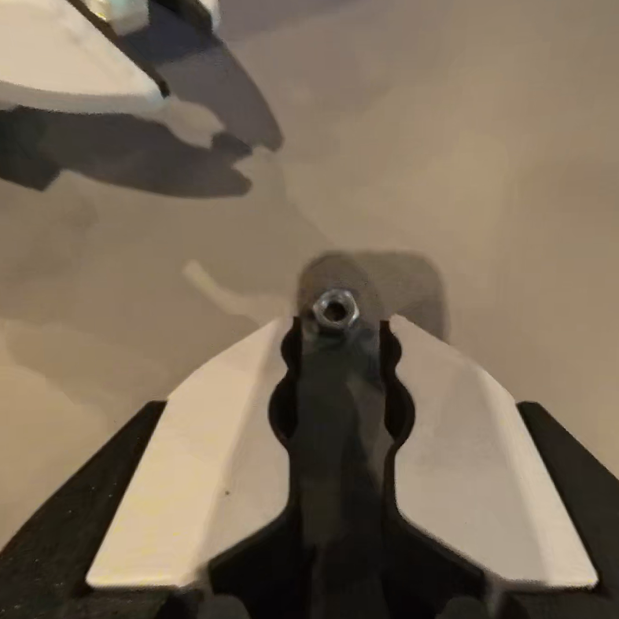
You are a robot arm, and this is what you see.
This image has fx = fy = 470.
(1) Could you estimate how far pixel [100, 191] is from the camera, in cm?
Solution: Roughly 17.7 centimetres.
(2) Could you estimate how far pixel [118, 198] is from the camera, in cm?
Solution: Roughly 17.6 centimetres.
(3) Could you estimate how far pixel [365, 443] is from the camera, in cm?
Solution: Roughly 13.7 centimetres.
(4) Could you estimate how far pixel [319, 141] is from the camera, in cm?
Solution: Roughly 18.0 centimetres.
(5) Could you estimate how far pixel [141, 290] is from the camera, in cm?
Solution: Roughly 16.1 centimetres.
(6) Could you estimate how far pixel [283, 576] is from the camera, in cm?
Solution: Roughly 7.0 centimetres.
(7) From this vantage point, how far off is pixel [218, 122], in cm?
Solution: Roughly 18.6 centimetres.
